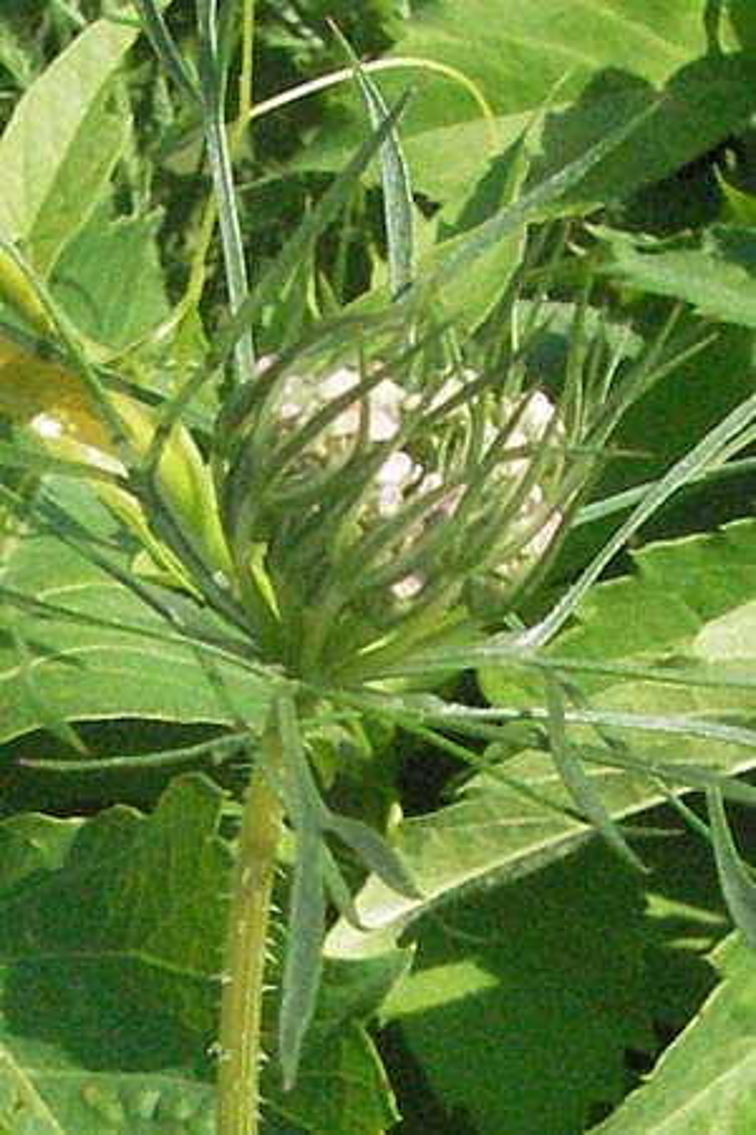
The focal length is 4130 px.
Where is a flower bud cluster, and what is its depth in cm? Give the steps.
Pixel: (427, 475)
Edge pixels: (263, 366), (553, 538)
Apparent span = √((553 - 263)² + (538 - 366)²) = 337 px
True span ≈ 3.0 cm
Depth = focal length · true span / apparent span = 4130 · 3.0 / 337 = 36.8 cm
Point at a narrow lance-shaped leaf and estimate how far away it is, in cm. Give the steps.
Pixel: (298, 896)
Edge pixels: (283, 689), (293, 1083)
Apparent span = √((293 - 283)² + (1083 - 689)²) = 394 px
True span ≈ 3.2 cm
Depth = focal length · true span / apparent span = 4130 · 3.2 / 394 = 33.5 cm
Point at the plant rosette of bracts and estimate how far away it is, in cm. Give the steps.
Pixel: (384, 505)
Edge pixels: (230, 556), (565, 445)
Apparent span = √((565 - 230)² + (556 - 445)²) = 353 px
True span ≈ 3.1 cm
Depth = focal length · true span / apparent span = 4130 · 3.1 / 353 = 36.3 cm
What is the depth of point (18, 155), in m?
0.508
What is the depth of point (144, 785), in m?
0.520
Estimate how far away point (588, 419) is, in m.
0.380
